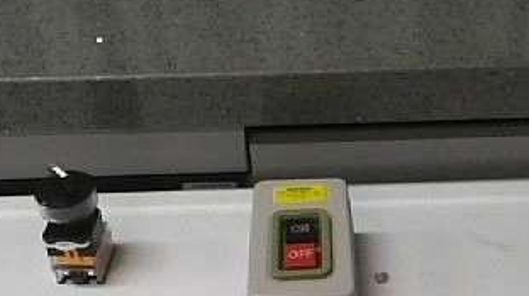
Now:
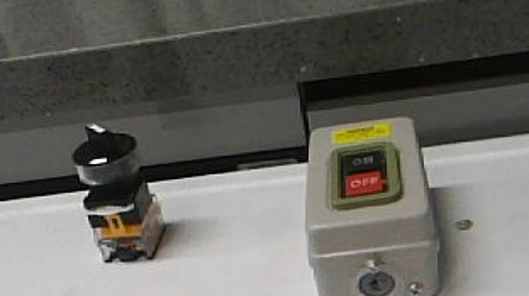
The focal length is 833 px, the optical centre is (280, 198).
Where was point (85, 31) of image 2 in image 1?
[45, 52]
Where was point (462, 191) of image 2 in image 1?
[383, 241]
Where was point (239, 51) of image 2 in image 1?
[194, 95]
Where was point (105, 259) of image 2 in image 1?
[59, 280]
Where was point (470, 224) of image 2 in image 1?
[386, 277]
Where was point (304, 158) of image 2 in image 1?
[244, 186]
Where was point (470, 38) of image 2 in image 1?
[403, 104]
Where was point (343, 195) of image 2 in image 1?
[281, 266]
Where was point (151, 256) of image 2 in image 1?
[102, 280]
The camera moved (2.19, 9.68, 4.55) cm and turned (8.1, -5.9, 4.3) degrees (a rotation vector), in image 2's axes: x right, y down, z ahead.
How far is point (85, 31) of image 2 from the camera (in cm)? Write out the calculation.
Match in image 1: (45, 52)
Lens distortion: small
Corrected for the turn = (45, 52) rotated by (-8.1, 5.9, -4.3) degrees = (132, 187)
Disparity in y = 187 − 31 = 156 px
Pixels from centre = 187 − 198 = -11 px
Depth = (focal length × move down − pixels from centre × move ahead) / disparity = (833 × 9.68 − (-11) × 4.55) / 156 = (8063.44 − (-50.05)) / 156 = 8113.49 / 156 = 52.0 cm
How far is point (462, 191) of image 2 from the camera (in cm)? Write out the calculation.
Match in image 1: (383, 241)
Lens distortion: small
Corrected for the turn = (383, 241) rotated by (-8.1, 5.9, -4.3) degrees = (482, 351)
Disparity in y = 351 − 191 = 160 px
Pixels from centre = 351 − 198 = 153 px
Depth = (focal length × move down − pixels from centre × move ahead) / disparity = (833 × 9.68 − 153 × 4.55) / 160 = (8063.44 − 696.15) / 160 = 7367.29 / 160 = 46.0 cm
